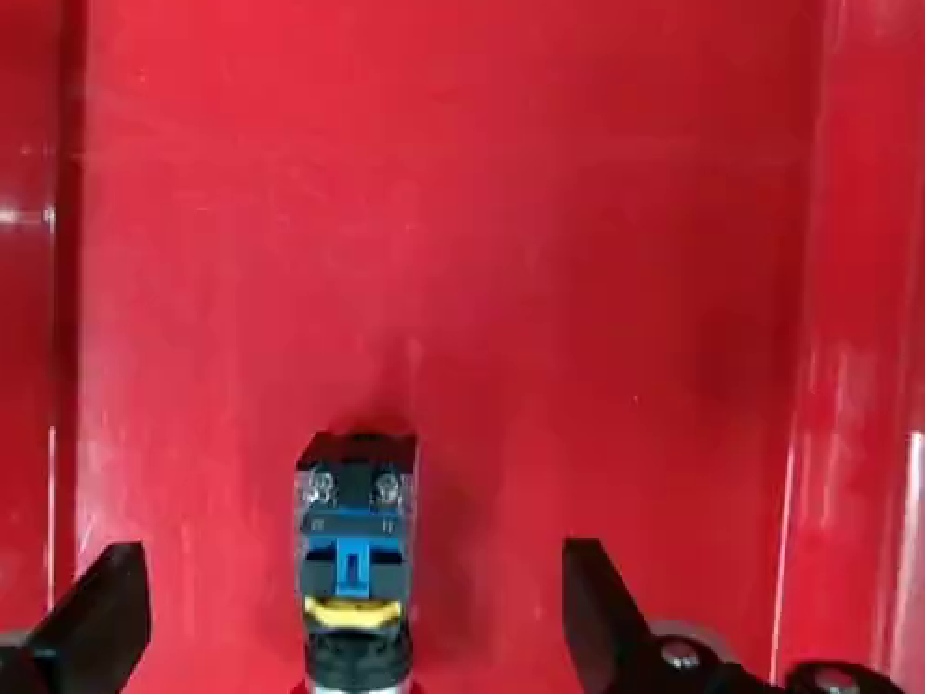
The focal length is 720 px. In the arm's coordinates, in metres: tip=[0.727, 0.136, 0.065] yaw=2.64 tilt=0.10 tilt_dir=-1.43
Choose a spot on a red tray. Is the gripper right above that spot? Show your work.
Red tray: pixel (557, 160)
Spot straight below the gripper: (372, 513)
Error right in the picture ≈ 0.050 m
Error up in the picture ≈ 0.089 m
Picture right, in the arm's axes = (cos(yaw), sin(yaw)) = (cos(2.64), sin(2.64)) = (-0.877, 0.481)
Picture up, in the arm's axes = (-sin(yaw), cos(yaw)) = (-0.481, -0.877)
Move = error right × picture right + error up × picture up = 0.050 × (-0.877, 0.481) + 0.089 × (-0.481, -0.877) = (-0.087, -0.054) m
Goal = tip + move = (0.727, 0.136) + (-0.087, -0.054) = (0.640, 0.082) m
Length of the move = √((-0.087)² + (-0.054)²) = 0.102 m
Lined up (within 0.02 m)? 0.102 ≥ 0.02, so no
